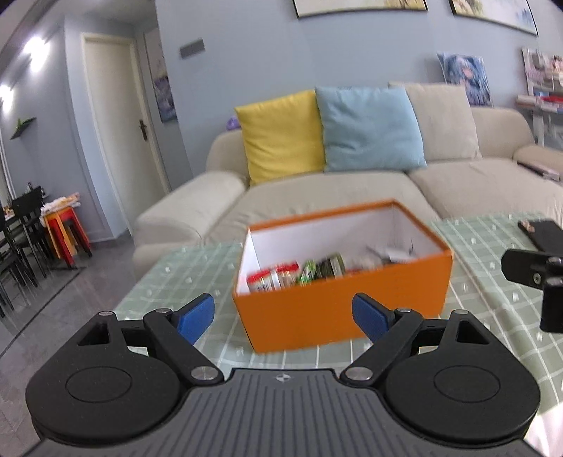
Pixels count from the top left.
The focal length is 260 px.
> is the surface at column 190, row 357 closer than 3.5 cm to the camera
no
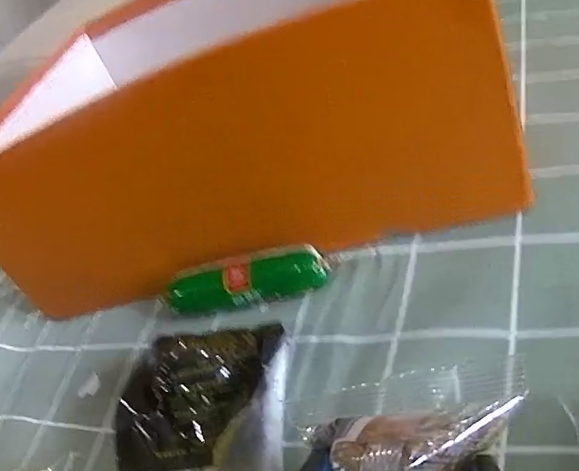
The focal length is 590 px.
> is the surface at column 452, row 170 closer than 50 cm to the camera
yes
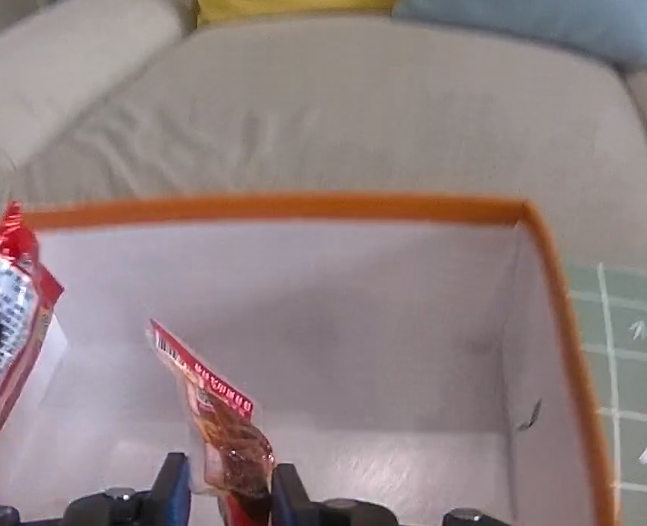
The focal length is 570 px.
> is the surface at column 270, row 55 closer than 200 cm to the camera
yes
